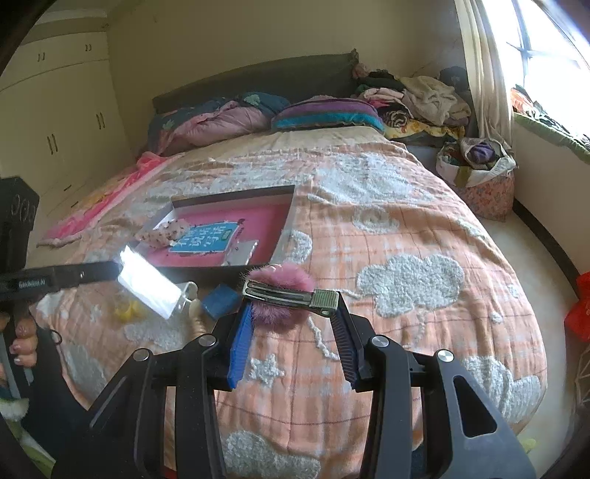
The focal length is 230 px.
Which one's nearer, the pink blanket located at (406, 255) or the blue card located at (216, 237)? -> the pink blanket
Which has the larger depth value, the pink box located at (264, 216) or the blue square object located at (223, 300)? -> the pink box
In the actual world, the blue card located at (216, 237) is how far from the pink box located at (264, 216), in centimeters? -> 9.6cm
